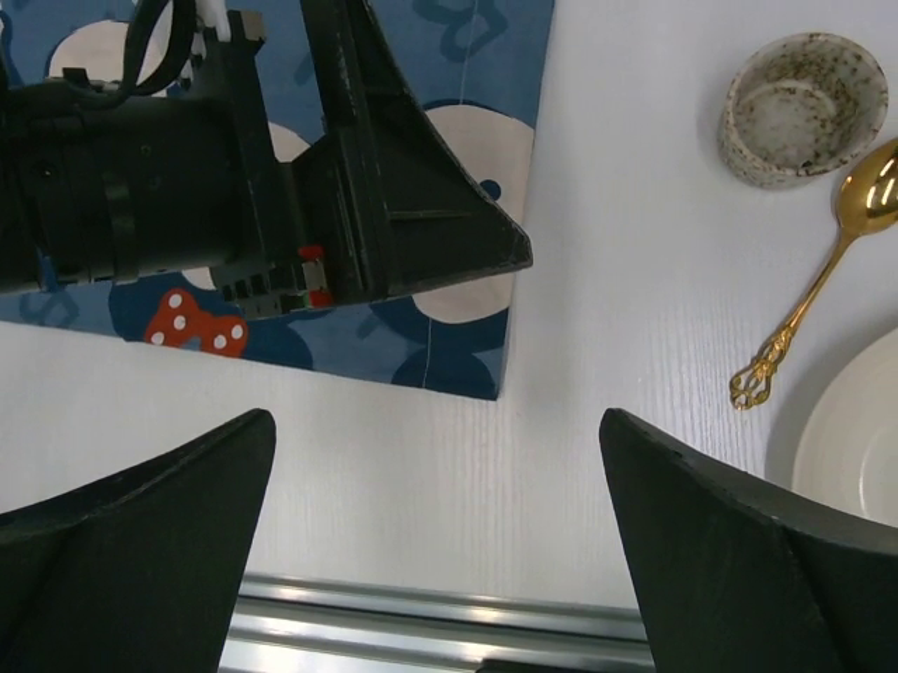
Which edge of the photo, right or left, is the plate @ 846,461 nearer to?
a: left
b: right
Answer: b
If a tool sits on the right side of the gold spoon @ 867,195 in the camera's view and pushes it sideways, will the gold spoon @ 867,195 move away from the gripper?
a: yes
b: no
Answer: b
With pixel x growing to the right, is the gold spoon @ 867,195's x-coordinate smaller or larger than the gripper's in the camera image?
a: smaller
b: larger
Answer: b
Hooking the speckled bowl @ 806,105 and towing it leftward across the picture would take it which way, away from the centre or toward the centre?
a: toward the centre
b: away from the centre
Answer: a
